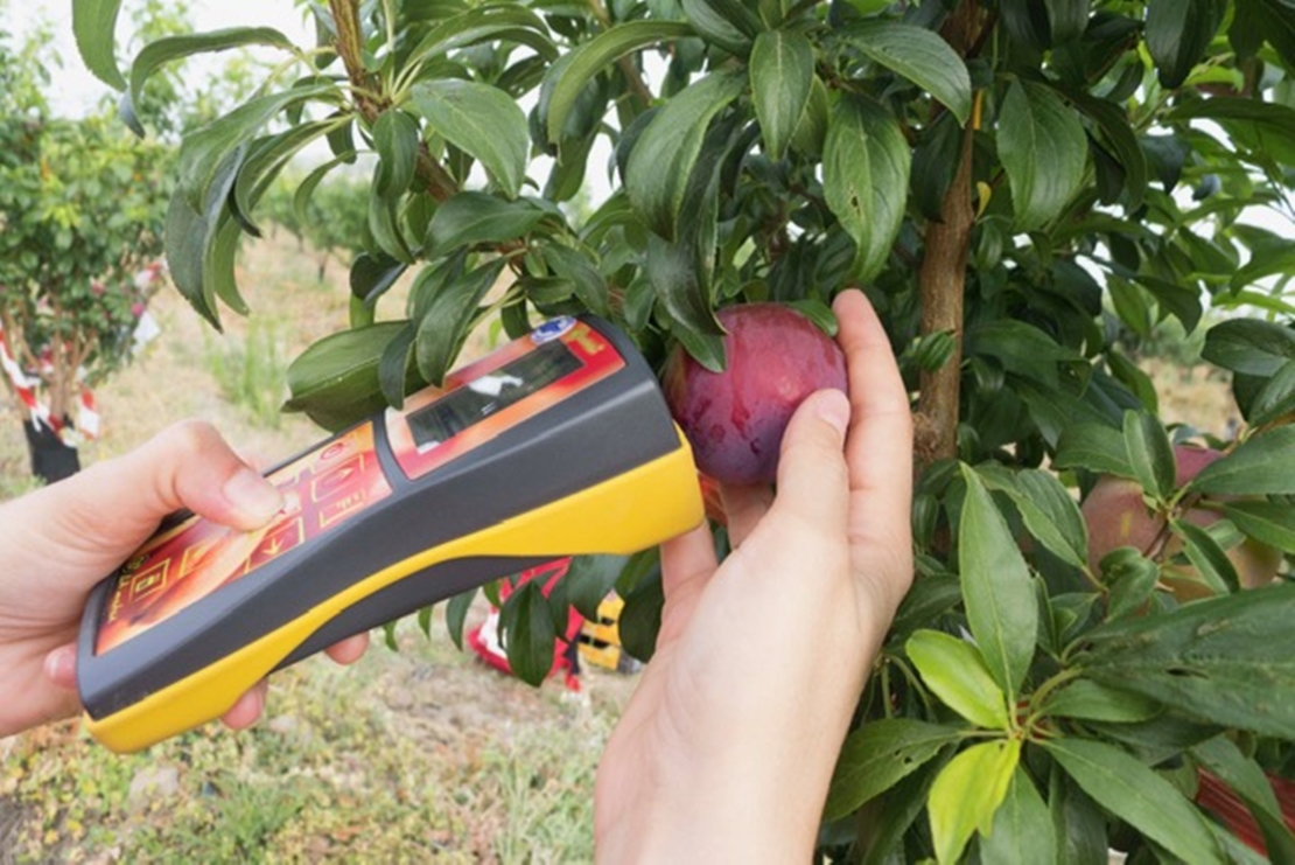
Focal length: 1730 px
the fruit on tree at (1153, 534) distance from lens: 22 inches
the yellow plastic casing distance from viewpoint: 21 inches
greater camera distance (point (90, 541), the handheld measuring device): point (90, 541)
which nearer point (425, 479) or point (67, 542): point (425, 479)
